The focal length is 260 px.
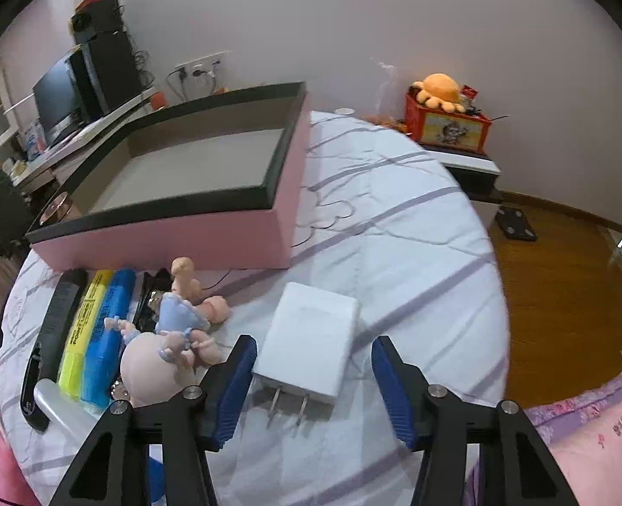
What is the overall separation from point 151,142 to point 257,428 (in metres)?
0.383

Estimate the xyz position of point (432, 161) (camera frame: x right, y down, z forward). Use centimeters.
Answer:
(12.1, -9.4, 23.4)

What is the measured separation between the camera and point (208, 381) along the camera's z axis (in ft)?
0.253

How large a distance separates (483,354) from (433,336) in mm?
33

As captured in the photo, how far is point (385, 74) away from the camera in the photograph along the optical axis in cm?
80.2

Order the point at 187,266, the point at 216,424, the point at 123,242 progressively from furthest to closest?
the point at 123,242 > the point at 187,266 > the point at 216,424

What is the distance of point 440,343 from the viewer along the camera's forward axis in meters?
0.118

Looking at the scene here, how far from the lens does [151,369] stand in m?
0.091

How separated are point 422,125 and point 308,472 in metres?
1.036

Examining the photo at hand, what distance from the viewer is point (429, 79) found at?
0.758 m

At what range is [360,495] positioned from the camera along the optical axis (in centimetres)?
7.3

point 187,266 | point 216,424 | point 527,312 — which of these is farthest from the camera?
point 527,312

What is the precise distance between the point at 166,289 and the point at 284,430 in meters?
0.113

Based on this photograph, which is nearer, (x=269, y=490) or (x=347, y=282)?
(x=269, y=490)

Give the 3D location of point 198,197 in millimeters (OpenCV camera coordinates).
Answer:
(-58, -29, 125)

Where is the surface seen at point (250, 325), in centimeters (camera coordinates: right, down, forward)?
(-3.3, 3.8, 13.5)

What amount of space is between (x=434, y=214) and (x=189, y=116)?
31.8 cm

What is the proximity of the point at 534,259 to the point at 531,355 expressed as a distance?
0.548 m

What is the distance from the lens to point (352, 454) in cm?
8.7

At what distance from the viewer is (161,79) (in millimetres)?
894

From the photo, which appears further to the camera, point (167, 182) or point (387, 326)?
point (167, 182)

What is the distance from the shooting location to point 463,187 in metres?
0.880
